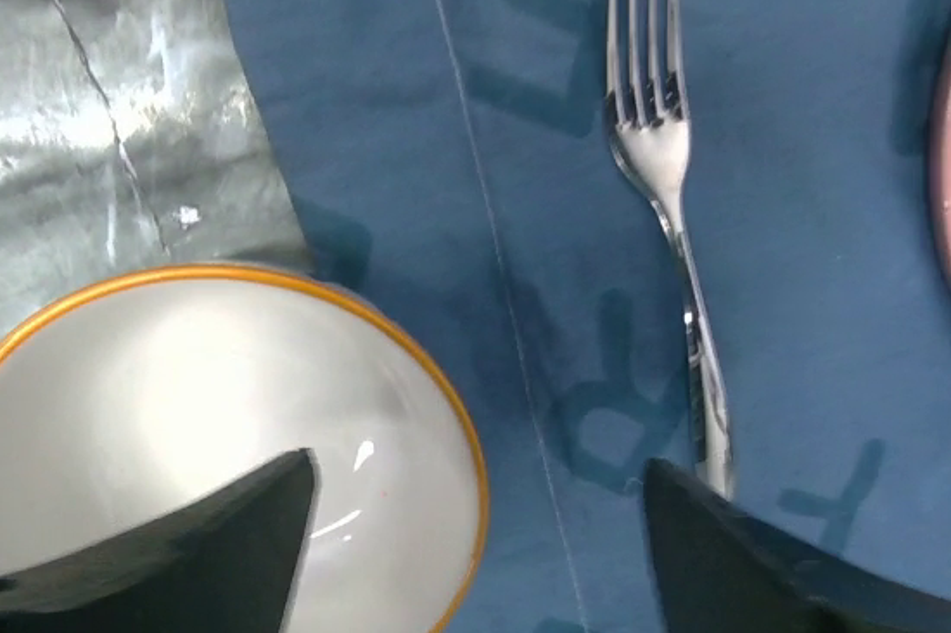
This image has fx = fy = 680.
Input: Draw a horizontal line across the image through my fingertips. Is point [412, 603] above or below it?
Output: below
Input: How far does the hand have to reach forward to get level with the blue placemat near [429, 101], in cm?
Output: 8.4 centimeters
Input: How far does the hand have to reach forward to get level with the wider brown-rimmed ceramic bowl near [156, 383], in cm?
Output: 2.8 centimeters
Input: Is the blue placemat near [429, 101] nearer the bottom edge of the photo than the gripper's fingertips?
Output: no
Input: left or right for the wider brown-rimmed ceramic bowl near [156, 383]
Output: left
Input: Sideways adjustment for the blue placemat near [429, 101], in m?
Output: left 0.014 meters
